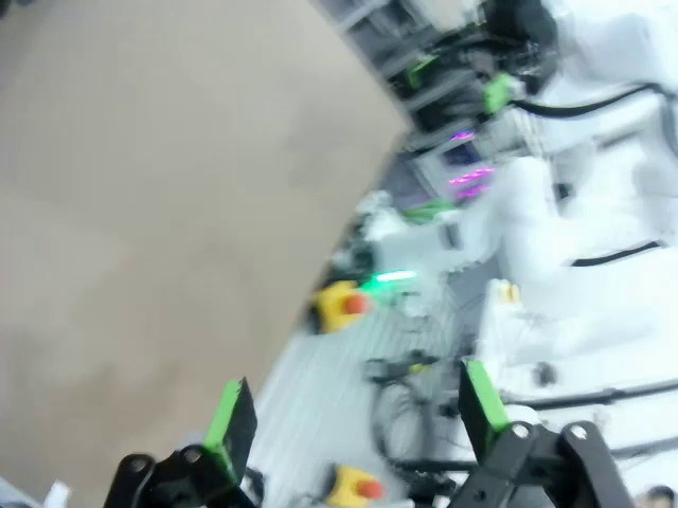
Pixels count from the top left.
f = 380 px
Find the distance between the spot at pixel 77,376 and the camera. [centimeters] 30.4 centimetres.
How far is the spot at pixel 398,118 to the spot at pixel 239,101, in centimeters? 45.4 centimetres.
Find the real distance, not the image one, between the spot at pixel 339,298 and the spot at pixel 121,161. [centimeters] 43.9 centimetres.
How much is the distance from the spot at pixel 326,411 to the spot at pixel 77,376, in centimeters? 48.4 centimetres.
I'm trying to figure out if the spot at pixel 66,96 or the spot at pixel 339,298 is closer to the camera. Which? The spot at pixel 66,96.
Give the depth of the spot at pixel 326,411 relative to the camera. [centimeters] 69.9 centimetres.
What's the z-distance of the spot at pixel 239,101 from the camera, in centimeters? 51.5 centimetres.
